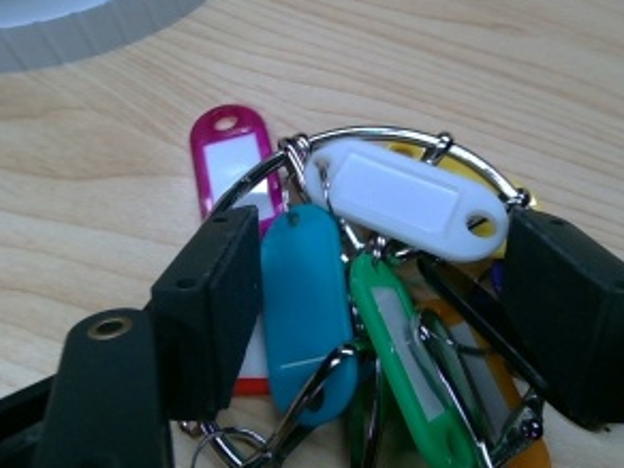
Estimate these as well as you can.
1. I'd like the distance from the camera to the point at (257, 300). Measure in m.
0.096 m
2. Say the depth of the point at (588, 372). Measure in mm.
66 mm
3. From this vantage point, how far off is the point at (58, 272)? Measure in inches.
4.7 in
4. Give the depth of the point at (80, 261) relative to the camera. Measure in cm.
12.0 cm
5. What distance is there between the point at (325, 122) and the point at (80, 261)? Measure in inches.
3.0 in
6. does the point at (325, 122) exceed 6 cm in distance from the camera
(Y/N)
Y
